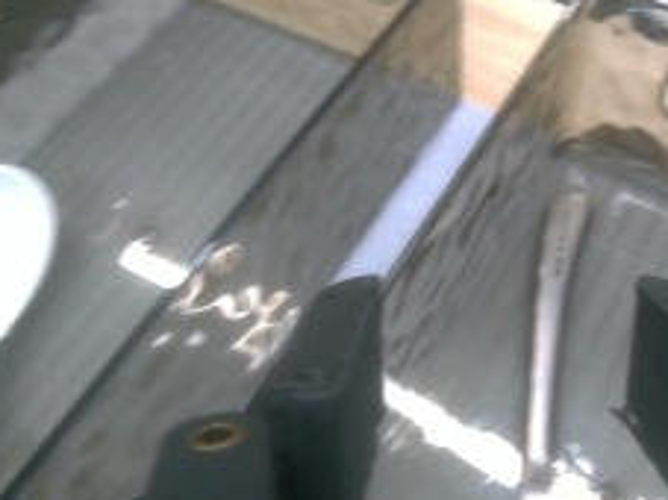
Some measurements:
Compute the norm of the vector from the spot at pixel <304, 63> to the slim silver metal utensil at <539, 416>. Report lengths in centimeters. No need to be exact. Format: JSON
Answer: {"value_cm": 19}
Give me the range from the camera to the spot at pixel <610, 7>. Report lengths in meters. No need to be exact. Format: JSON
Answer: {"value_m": 0.20}
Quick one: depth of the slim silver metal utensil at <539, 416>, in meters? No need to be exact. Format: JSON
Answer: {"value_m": 0.21}
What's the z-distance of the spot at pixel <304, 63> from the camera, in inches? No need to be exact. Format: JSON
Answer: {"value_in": 12}
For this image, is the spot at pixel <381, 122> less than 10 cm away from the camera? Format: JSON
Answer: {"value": false}
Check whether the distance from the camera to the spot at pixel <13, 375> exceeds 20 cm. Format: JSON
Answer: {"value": true}
